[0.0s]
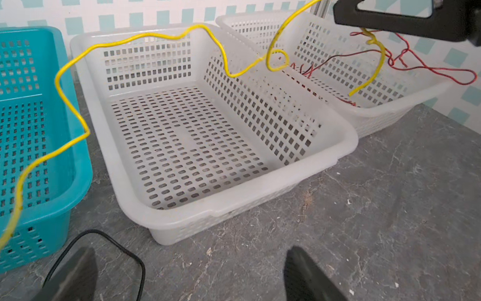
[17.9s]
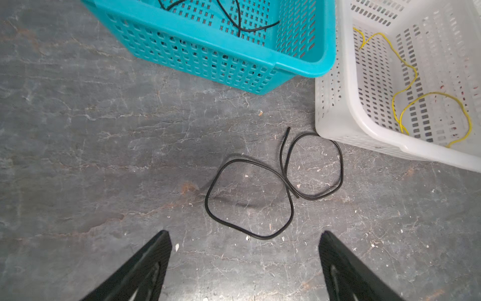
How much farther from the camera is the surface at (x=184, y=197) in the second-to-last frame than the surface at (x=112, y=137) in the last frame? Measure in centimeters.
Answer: 14.0 cm
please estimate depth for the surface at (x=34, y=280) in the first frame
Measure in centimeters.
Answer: 23.8 cm
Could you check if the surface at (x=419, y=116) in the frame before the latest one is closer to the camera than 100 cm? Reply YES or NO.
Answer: YES
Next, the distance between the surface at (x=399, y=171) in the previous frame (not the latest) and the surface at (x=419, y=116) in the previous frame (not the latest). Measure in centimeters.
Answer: 20.2 cm
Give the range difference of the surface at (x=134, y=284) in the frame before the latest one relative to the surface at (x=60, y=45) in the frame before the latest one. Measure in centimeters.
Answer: -7.1 cm
